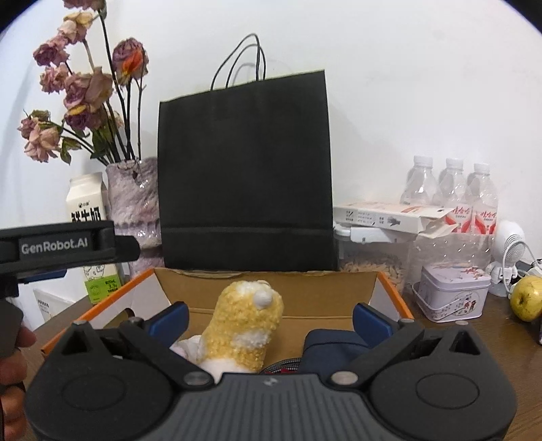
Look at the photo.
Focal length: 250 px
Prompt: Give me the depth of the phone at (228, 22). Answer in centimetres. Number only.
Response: No phone visible

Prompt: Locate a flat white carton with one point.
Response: (389, 213)

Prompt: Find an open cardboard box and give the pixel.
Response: (389, 284)

